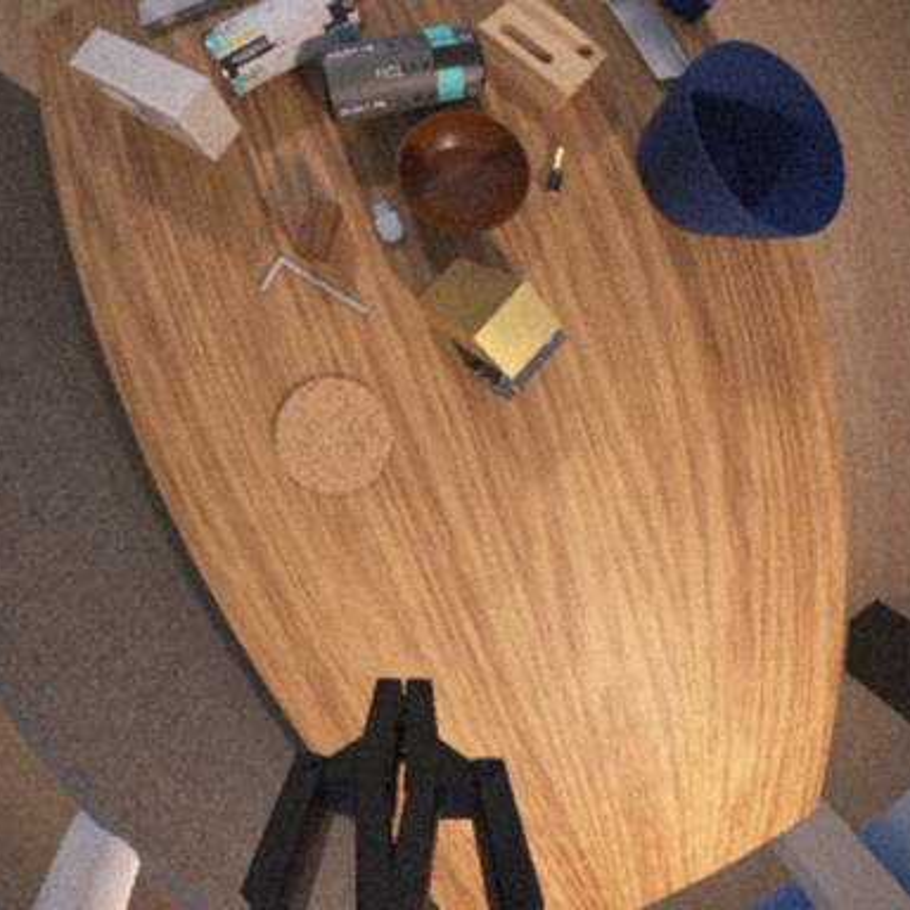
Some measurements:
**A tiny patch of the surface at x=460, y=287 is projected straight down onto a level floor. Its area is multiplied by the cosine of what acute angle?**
64°.

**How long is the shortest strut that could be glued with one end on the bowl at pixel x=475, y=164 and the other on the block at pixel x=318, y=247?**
44 mm.

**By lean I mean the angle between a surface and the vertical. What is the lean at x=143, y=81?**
89°.

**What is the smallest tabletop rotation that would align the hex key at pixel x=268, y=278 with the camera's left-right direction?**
34°.

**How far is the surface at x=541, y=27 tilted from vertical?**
89°.

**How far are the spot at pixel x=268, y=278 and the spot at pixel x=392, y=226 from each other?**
106 mm.

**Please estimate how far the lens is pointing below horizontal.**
76°.

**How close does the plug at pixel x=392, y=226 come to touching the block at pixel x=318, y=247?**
23 mm.

